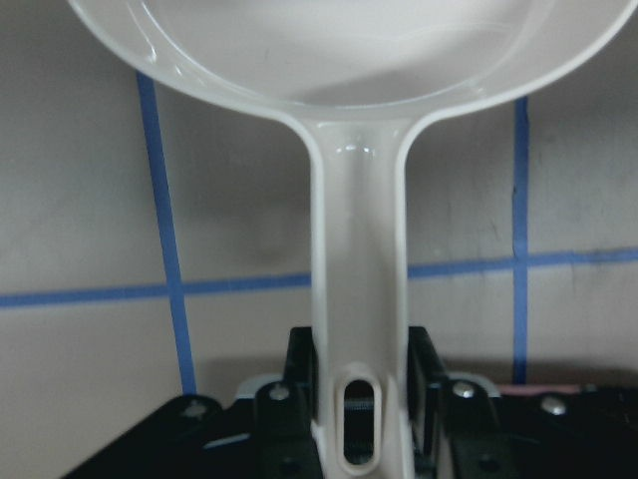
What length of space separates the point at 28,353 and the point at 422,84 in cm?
31.4

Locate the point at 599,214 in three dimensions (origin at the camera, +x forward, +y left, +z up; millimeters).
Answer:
(320, -187, 17)

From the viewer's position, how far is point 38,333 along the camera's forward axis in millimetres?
321

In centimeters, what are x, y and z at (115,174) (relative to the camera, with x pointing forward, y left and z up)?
(30.0, 13.7, 4.1)

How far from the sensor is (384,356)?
153mm

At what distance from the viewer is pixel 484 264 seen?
12.77 inches

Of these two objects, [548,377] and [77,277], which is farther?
[548,377]

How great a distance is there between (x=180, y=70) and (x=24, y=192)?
0.183 m

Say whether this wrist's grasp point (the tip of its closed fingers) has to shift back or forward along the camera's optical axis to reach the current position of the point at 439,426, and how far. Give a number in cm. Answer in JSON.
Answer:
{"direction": "back", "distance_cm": 5.0}

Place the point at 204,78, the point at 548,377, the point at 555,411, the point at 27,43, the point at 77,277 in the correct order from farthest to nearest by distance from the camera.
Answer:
the point at 548,377 > the point at 77,277 > the point at 27,43 > the point at 204,78 > the point at 555,411

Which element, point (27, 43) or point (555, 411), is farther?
point (27, 43)

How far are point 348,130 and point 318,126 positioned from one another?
10mm

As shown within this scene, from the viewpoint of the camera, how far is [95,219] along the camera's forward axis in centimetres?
30.6

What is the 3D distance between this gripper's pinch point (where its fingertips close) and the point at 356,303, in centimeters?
1.8

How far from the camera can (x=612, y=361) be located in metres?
0.345

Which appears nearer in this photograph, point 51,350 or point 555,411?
point 555,411

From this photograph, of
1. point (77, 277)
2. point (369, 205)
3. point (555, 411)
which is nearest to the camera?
point (555, 411)

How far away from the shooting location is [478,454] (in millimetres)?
79

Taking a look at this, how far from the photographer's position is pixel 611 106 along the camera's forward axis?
11.99 inches

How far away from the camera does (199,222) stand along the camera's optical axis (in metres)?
0.309

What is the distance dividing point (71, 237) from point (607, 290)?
37.2 cm

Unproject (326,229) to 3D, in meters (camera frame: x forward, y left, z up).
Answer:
(0.154, 0.000, 0.003)

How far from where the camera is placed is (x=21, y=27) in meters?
0.279

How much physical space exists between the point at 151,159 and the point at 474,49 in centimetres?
20.3

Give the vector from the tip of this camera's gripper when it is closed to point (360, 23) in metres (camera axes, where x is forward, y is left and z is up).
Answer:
(0.046, -0.003, 0.133)

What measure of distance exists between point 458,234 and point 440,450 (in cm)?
22.6

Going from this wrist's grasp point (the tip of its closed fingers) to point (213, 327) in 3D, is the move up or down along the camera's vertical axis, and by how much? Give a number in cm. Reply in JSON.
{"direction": "down", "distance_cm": 2.4}
